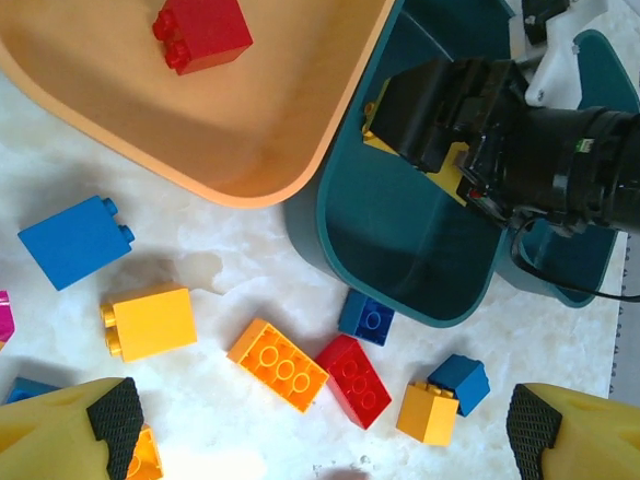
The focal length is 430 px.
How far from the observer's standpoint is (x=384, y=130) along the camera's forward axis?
254 millimetres

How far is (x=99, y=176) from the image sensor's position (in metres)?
0.237

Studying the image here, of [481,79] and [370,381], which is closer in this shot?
[481,79]

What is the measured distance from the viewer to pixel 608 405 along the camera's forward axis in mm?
77

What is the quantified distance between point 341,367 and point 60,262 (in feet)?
0.624

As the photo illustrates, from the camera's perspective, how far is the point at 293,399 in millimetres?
285

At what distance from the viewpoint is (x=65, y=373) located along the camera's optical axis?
0.230 m

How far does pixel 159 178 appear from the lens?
25.4cm

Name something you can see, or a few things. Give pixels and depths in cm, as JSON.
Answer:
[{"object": "red brick", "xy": [202, 27], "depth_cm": 23.0}]

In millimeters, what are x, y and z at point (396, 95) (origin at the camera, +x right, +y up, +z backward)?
(46, 86, -256)

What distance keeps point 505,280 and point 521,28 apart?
0.816 ft

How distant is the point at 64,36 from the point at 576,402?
0.881ft

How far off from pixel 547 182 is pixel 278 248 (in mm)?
169

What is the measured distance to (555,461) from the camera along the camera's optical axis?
0.251 ft

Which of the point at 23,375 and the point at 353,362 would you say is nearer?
the point at 23,375

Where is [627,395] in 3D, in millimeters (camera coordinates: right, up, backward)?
(455, -230, -626)

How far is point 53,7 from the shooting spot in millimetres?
220

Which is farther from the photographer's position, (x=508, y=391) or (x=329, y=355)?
(x=508, y=391)
